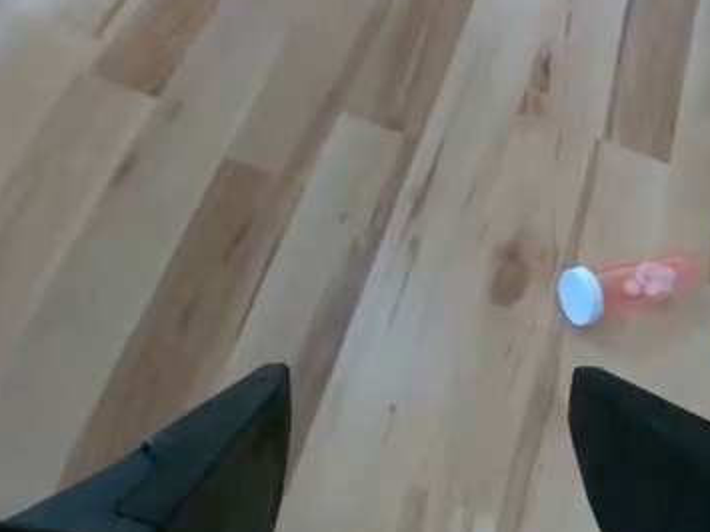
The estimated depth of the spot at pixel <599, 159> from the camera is 0.346 meters.
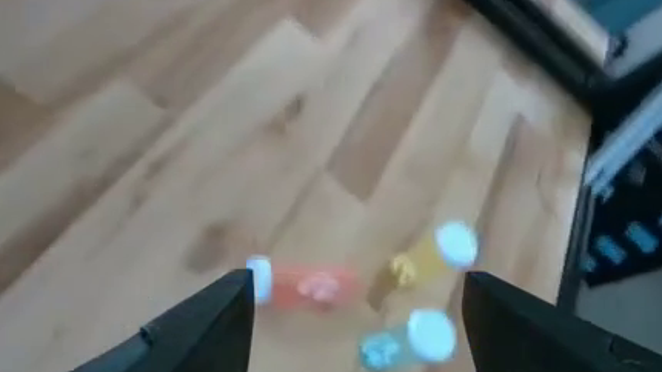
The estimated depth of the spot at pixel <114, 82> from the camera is 0.305 meters.
